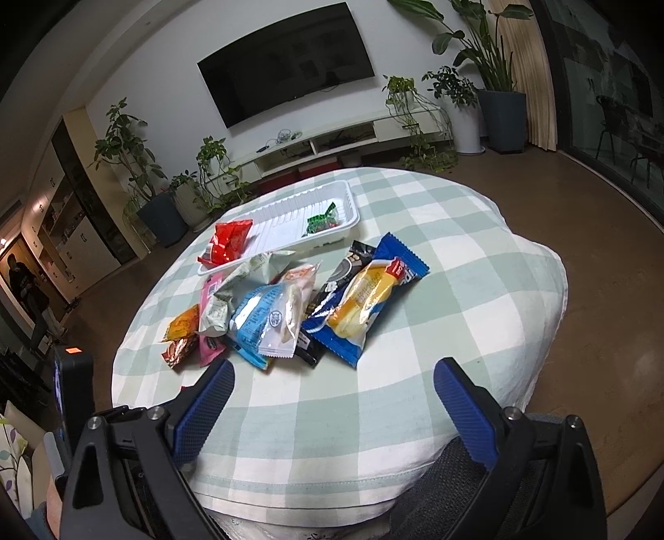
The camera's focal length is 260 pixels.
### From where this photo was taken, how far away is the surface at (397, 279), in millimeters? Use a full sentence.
The surface at (397, 279) lies at roughly 233 mm from the camera.

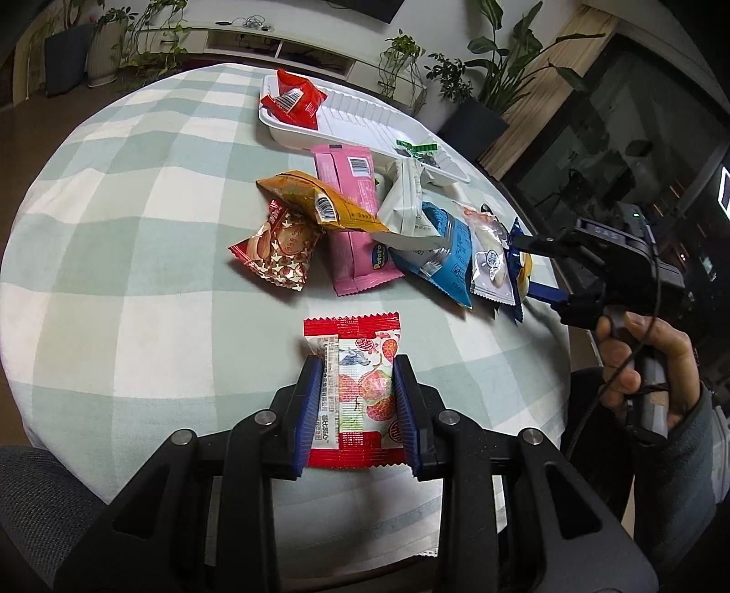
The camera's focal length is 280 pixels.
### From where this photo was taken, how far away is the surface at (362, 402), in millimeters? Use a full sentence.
The surface at (362, 402) lies at roughly 110 mm from the camera.

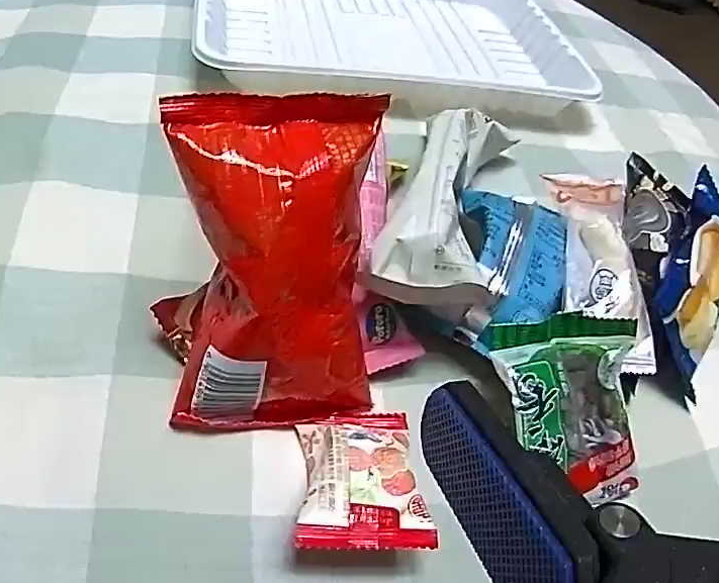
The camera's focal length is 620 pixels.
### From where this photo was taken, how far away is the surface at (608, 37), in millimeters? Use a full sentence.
The surface at (608, 37) lies at roughly 610 mm from the camera.

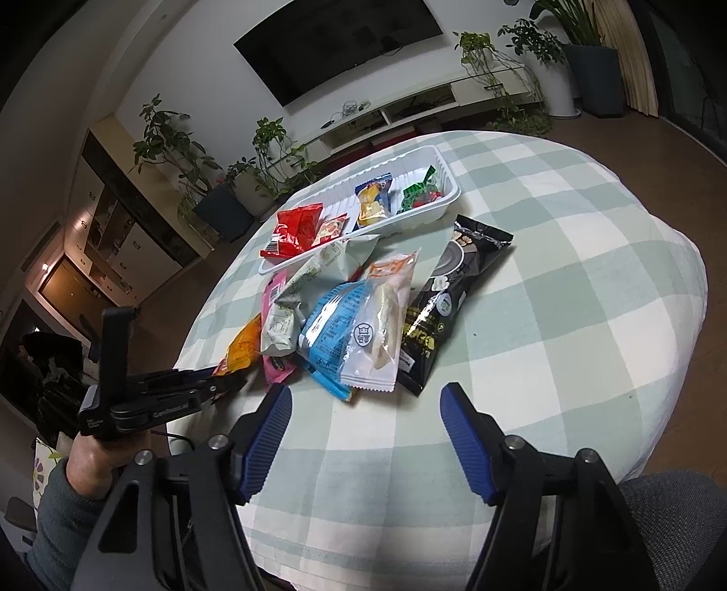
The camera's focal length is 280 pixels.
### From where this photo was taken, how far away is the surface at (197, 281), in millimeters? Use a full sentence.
The surface at (197, 281) lies at roughly 2415 mm from the camera.

